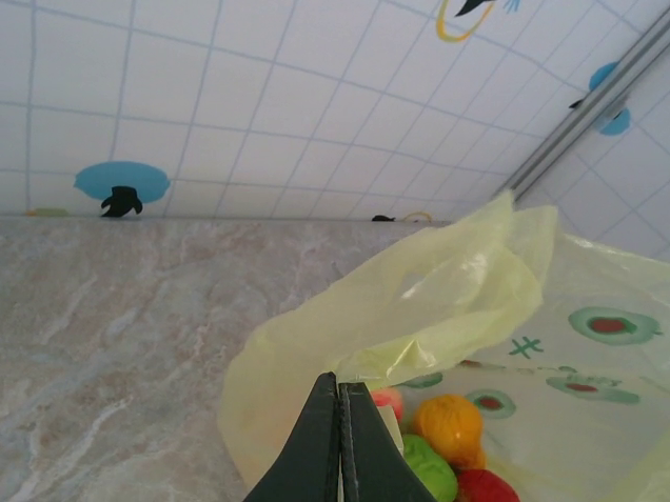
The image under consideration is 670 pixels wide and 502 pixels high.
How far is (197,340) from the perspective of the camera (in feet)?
1.261

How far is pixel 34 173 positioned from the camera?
0.381 metres

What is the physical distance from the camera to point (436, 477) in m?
0.284

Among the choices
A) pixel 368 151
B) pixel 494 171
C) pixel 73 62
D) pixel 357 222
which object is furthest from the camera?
pixel 494 171

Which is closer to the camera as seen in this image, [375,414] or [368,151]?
[375,414]

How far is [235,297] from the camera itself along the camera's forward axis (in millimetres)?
435

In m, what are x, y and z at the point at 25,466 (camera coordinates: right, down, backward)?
(-0.206, 0.144, -0.272)

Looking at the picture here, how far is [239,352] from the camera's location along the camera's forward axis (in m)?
0.395

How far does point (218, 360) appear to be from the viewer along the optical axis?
38.1 centimetres

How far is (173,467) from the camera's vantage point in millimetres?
308

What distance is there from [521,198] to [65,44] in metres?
0.714

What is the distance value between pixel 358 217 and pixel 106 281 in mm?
378

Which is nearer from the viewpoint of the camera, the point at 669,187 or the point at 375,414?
the point at 375,414

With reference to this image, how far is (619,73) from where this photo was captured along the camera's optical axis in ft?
1.987

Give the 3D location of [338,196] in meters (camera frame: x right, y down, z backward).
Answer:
(0.005, -0.078, -0.593)

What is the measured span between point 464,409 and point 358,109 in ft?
1.114

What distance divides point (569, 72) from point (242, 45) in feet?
1.547

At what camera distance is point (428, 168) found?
2.056 ft

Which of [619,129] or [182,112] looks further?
[619,129]

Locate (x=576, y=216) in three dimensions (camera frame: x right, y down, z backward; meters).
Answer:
(0.404, -0.058, -0.686)

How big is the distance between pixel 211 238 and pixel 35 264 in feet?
0.553

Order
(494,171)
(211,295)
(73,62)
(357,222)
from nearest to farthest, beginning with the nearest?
(73,62)
(211,295)
(357,222)
(494,171)
